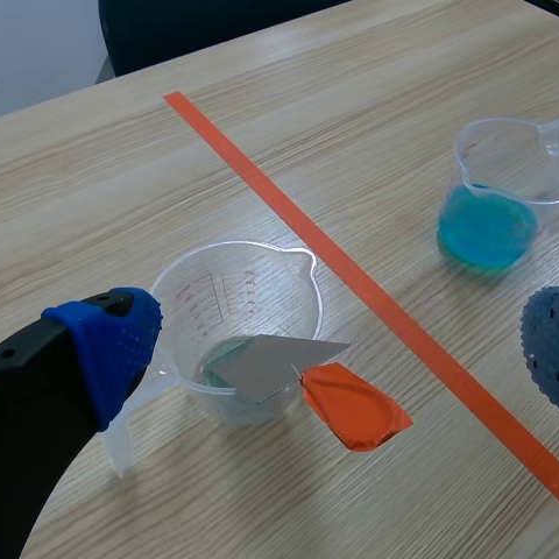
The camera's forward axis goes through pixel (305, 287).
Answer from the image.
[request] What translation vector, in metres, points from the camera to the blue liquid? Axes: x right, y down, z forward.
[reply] [0.137, -0.044, 0.339]
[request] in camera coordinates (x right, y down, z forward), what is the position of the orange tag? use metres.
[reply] [0.017, 0.038, 0.133]
